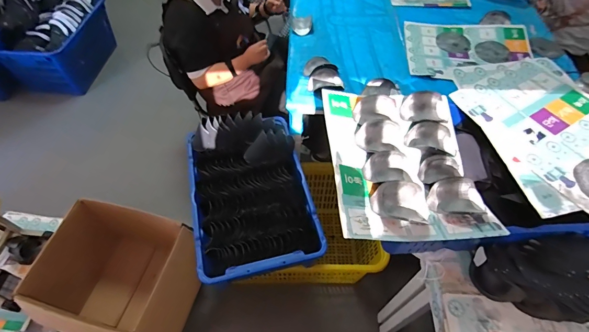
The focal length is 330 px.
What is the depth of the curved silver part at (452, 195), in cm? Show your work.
Edge pixels: (426, 200), (482, 200)
Actual size ≈ 13.9 cm
Apparent size = 482 - 426 = 56 px
Distance from the camera = focal length * actual size / apparent size = 330 * 13.9 / 56 = 81.9 cm
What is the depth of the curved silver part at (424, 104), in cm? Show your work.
Edge pixels: (400, 105), (447, 106)
Actual size ≈ 14.0 cm
Apparent size = sqrt((447 - 400)^2 + (106 - 105)^2) = 47 px
Distance from the camera = focal length * actual size / apparent size = 330 * 14.0 / 47 = 98.3 cm
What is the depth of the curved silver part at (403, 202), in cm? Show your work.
Edge pixels: (369, 200), (429, 211)
Actual size ≈ 14.2 cm
Apparent size = sqrt((429 - 369)^2 + (211 - 200)^2) = 61 px
Distance from the camera = focal length * actual size / apparent size = 330 * 14.2 / 61 = 76.8 cm
